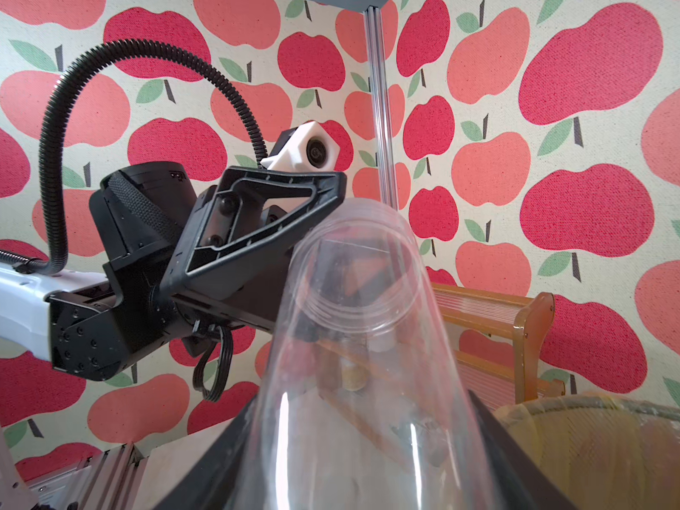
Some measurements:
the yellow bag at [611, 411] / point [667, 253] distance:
281 mm
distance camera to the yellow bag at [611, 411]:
224 mm
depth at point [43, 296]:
207 mm
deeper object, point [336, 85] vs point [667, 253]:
Point [336, 85]
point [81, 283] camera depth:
233 mm
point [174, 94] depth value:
654 mm
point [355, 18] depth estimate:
803 mm
